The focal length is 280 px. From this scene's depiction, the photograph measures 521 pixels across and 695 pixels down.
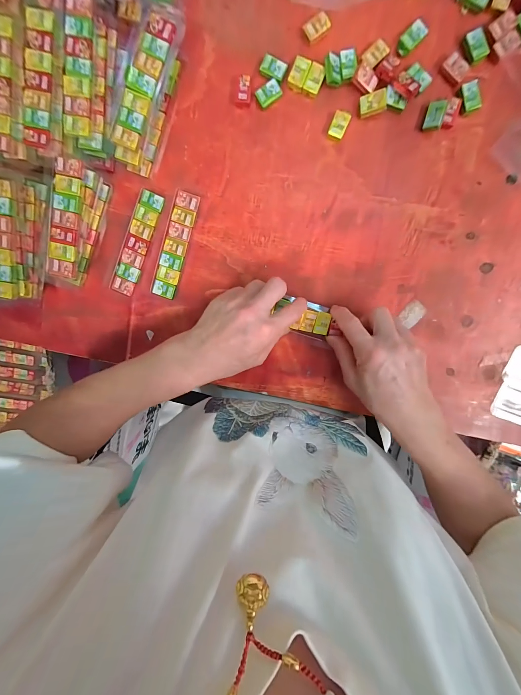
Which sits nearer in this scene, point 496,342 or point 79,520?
point 79,520

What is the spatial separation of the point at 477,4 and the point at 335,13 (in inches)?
5.50

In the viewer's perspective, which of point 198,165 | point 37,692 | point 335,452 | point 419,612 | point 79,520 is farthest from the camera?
point 198,165

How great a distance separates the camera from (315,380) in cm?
35.2

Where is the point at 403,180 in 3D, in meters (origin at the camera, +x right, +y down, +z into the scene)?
(0.159, -0.186, 0.310)

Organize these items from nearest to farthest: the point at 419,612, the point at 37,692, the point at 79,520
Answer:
the point at 37,692 < the point at 419,612 < the point at 79,520

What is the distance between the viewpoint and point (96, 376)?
0.279 m

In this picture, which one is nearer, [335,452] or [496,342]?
[335,452]

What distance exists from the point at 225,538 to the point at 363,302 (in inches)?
10.78

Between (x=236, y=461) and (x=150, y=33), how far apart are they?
0.407m

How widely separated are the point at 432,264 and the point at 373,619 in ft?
1.073

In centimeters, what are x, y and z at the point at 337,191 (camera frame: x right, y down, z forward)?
(8.7, -17.6, 31.5)

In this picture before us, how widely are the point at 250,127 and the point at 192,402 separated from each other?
320mm

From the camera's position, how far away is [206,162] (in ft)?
1.040

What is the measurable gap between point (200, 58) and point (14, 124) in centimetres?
20.5

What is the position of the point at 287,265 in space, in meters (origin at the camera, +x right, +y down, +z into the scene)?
(0.031, -0.097, 0.329)

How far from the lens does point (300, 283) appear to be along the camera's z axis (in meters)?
0.332

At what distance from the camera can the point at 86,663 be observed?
133 millimetres

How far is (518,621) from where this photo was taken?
190 millimetres

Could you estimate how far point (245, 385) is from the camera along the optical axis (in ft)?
1.156

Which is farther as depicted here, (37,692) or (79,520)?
(79,520)

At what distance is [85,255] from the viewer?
32.7cm

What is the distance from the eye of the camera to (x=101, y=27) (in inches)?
10.81
